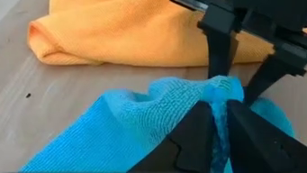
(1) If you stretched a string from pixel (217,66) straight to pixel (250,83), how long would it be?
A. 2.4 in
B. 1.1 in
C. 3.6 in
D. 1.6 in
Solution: B
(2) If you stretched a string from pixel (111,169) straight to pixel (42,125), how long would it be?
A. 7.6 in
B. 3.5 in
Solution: B
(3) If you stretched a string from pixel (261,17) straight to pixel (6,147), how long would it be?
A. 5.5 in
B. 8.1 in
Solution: B
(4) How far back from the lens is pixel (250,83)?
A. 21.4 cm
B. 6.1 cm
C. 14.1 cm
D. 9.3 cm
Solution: A
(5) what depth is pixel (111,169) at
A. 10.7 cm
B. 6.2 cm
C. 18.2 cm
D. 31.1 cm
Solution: C
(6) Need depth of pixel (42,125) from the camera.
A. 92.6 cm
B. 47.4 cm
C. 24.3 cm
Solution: C
